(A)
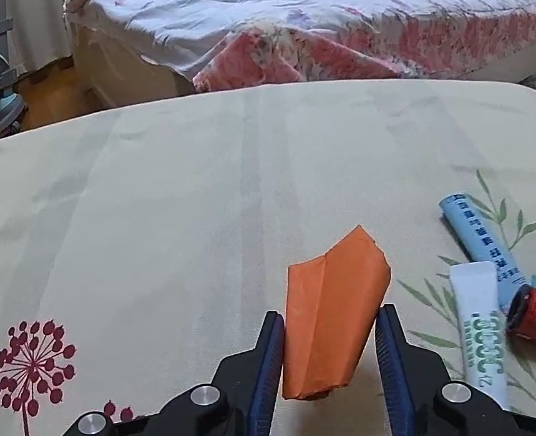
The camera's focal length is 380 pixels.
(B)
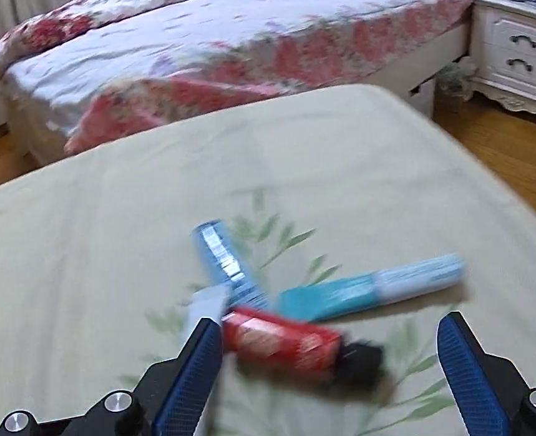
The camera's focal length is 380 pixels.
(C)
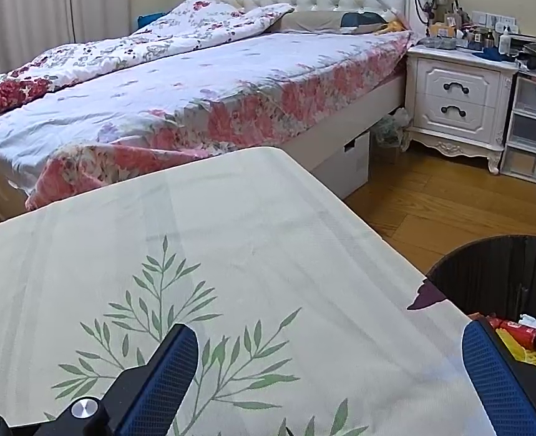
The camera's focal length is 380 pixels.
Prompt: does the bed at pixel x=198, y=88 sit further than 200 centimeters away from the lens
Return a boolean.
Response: False

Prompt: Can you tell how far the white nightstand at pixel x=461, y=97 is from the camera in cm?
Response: 155.8

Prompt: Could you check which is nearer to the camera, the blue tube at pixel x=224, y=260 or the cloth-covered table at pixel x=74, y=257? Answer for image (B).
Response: blue tube

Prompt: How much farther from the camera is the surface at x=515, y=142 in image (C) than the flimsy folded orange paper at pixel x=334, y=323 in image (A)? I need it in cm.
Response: 141.2

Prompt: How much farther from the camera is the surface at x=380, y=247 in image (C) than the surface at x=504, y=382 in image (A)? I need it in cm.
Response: 17.4

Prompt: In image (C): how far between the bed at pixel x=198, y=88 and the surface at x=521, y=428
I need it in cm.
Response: 90.9

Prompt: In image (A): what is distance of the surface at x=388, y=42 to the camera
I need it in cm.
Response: 63.2

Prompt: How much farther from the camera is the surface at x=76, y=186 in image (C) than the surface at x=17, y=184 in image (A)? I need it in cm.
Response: 28.3

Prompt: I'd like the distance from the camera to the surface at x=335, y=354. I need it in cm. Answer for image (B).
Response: 14.5

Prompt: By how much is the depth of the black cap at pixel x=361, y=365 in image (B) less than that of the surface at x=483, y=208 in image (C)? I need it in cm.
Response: 125.7

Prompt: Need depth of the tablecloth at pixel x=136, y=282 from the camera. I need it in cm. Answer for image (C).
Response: 29.0

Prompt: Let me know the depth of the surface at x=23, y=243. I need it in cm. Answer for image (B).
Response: 26.4

